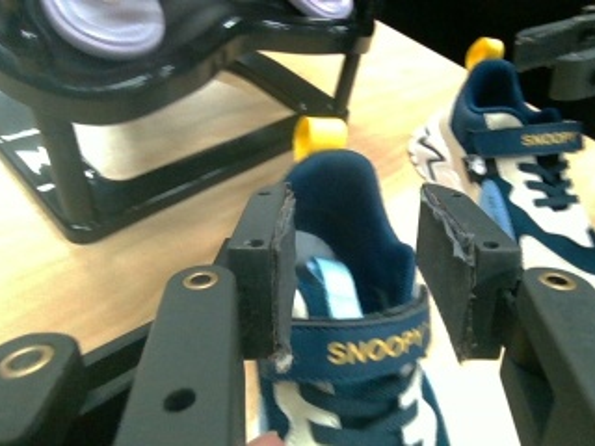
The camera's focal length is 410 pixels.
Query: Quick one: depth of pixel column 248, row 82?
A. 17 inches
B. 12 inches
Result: A. 17 inches
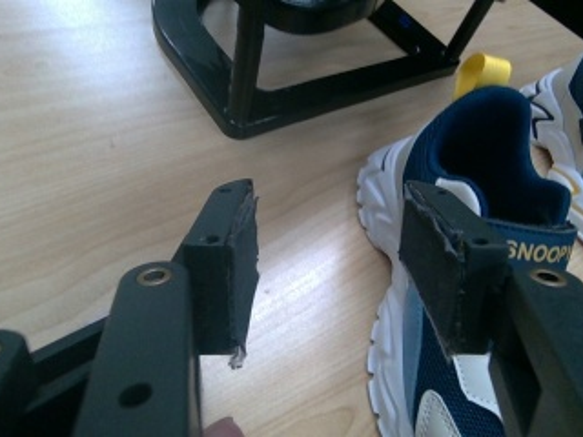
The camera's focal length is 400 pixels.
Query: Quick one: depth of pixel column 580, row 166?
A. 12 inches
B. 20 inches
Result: A. 12 inches
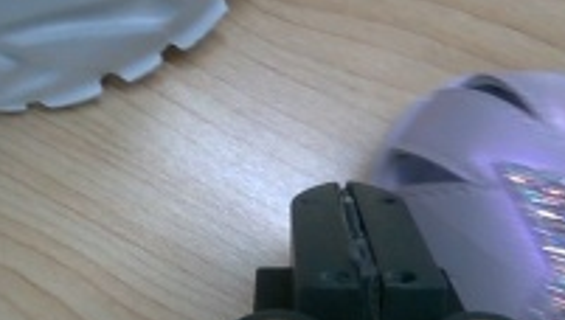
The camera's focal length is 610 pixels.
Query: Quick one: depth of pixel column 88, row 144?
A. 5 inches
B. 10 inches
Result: A. 5 inches
